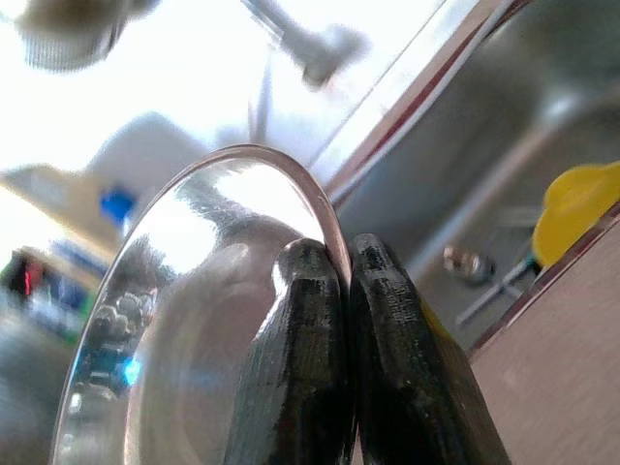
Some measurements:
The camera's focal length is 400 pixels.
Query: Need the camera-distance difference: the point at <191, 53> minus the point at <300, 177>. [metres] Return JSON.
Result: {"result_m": 0.357}
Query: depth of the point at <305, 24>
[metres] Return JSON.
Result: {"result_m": 0.482}
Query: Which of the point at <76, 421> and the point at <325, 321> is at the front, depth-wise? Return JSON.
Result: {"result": "point at <325, 321>"}
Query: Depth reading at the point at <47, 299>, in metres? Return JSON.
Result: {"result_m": 0.381}
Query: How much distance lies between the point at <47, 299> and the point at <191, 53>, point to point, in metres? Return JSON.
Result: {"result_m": 0.322}
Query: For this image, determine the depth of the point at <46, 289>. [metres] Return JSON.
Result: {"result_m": 0.378}
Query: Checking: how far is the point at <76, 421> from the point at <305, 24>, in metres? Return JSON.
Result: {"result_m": 0.467}
